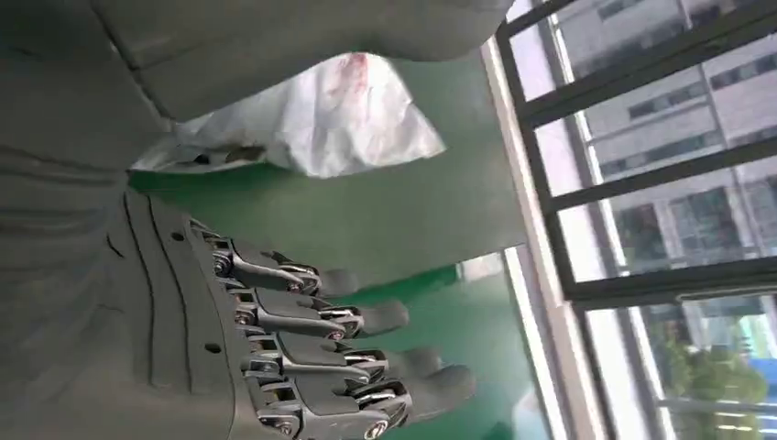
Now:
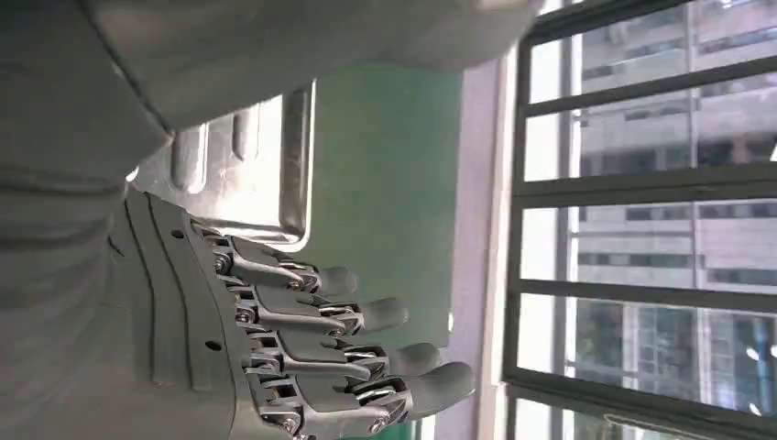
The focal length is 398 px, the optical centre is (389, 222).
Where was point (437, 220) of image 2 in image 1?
[481, 121]
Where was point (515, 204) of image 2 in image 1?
[523, 127]
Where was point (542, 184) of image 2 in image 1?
[543, 98]
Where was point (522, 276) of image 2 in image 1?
[552, 195]
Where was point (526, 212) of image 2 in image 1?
[536, 132]
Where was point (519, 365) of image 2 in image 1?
[578, 280]
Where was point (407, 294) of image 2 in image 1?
[480, 197]
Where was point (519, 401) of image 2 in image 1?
[587, 313]
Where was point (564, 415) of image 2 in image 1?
[636, 312]
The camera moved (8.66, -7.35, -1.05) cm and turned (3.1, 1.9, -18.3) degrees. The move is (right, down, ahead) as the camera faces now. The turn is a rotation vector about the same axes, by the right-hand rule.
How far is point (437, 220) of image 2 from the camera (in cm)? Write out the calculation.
Match in image 1: (481, 121)
Lens distortion: small
With the camera's turn undone = (481, 121) rotated by (-3.1, -1.9, 18.3) degrees = (490, 175)
Shift in x = 490 − 437 = 53 px
Pixels from centre = 490 − 389 = 101 px
Depth = (focal length × move right − pixels from centre × move ahead) / shift = (398 × 8.66 − 101 × (-1.05)) / 53 = (3446.68 − (-106.05)) / 53 = 3552.73 / 53 = 67.0 cm
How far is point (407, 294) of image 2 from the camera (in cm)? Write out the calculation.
Match in image 1: (480, 197)
Lens distortion: small
With the camera's turn undone = (480, 197) rotated by (-3.1, -1.9, 18.3) degrees = (466, 246)
Shift in x = 466 − 407 = 59 px
Pixels from centre = 466 − 389 = 77 px
Depth = (focal length × move right − pixels from centre × move ahead) / shift = (398 × 8.66 − 77 × (-1.05)) / 59 = (3446.68 − (-80.85)) / 59 = 3527.53 / 59 = 59.8 cm
